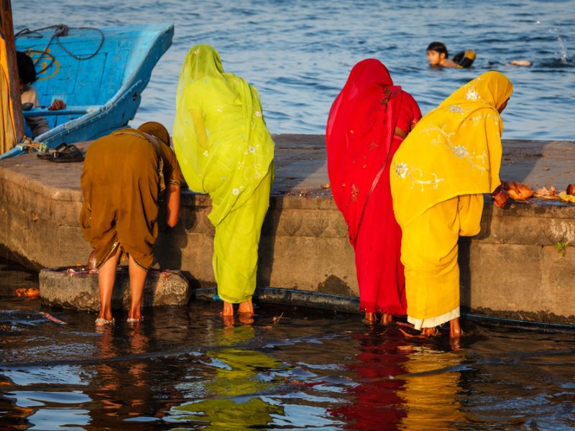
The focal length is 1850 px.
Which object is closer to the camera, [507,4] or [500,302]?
[500,302]

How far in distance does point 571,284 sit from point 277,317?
2098mm

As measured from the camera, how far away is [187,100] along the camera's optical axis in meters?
12.0

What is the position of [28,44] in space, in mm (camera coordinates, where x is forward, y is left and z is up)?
(24125, 3388, 2241)

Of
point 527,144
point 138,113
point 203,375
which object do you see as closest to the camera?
point 203,375

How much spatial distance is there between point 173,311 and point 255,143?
5.38 feet

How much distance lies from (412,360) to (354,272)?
2081 millimetres

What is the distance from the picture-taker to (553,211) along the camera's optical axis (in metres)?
11.4

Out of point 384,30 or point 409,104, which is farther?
point 384,30

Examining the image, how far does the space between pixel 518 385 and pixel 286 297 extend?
11.3ft

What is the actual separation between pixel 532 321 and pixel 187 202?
2638 millimetres

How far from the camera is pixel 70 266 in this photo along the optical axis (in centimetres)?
1312

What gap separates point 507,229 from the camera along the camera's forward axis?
1170 centimetres

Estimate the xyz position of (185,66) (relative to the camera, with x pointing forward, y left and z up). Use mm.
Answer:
(12227, 674, 988)

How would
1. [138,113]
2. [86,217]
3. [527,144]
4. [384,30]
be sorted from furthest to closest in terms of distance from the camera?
[384,30] > [138,113] > [527,144] > [86,217]

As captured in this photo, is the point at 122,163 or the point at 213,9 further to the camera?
the point at 213,9

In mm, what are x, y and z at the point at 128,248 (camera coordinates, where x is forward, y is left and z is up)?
(11758, 1015, -208)

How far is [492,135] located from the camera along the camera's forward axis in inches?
426

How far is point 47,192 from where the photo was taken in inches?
536

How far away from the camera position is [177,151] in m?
12.1

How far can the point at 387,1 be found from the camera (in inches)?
2463

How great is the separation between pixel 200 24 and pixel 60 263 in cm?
3966

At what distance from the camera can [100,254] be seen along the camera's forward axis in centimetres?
1184
